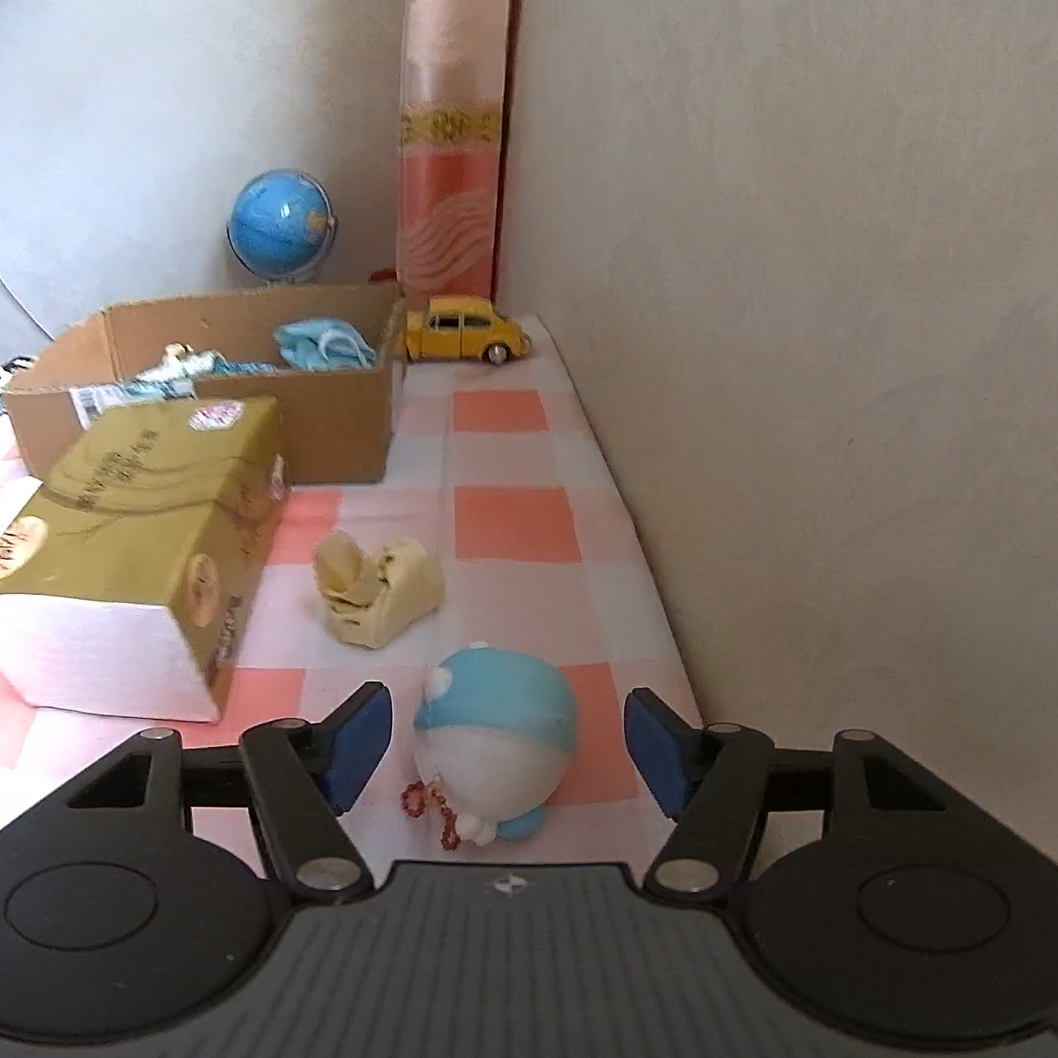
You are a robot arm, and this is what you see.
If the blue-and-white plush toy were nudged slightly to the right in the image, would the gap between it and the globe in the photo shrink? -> no
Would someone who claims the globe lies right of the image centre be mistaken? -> yes
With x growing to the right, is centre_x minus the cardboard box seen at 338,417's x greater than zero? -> yes
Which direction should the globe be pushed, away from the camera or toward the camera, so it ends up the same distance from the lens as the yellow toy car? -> toward the camera
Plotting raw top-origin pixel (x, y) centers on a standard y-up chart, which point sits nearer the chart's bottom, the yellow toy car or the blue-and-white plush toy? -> the yellow toy car
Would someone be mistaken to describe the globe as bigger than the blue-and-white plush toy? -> no
